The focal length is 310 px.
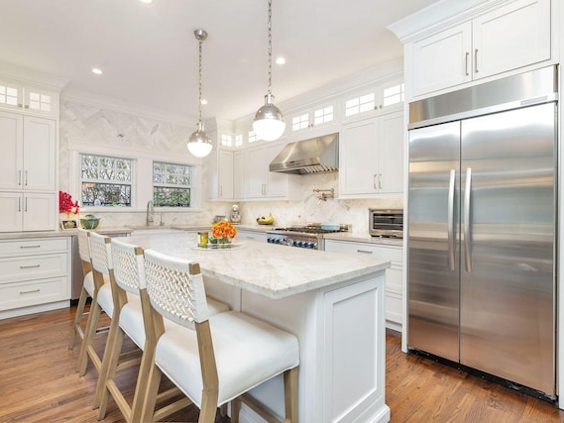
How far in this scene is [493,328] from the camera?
6.98 ft

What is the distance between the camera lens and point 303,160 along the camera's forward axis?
388cm

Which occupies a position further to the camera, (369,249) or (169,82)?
(169,82)

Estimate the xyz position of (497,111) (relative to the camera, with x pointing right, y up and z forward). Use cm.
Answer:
(141, 66, 210)

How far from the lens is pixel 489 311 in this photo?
7.03ft

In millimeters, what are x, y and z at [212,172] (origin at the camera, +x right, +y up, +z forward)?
(-1193, 661, 5281)

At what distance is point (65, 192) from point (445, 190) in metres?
4.39

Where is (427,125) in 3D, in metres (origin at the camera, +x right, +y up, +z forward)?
(1.12, 0.66, 2.43)

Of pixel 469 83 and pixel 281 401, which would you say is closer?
pixel 281 401

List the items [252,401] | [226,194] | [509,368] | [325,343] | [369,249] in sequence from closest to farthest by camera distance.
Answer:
[325,343] < [252,401] < [509,368] < [369,249] < [226,194]

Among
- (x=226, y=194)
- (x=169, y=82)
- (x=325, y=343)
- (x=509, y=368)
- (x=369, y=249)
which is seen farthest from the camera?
(x=226, y=194)

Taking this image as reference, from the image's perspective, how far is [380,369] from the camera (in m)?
1.74

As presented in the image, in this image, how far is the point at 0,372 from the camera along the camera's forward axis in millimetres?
2164

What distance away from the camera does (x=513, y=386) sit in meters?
2.08

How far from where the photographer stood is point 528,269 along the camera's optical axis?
1985mm

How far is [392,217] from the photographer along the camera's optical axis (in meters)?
3.21

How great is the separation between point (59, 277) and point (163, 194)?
195 centimetres

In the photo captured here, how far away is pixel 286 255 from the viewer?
201 centimetres

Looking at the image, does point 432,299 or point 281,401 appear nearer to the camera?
point 281,401

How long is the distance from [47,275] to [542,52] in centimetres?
482

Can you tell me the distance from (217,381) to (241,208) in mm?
4803

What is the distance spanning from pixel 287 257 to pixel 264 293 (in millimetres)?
756

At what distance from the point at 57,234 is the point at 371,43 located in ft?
12.7
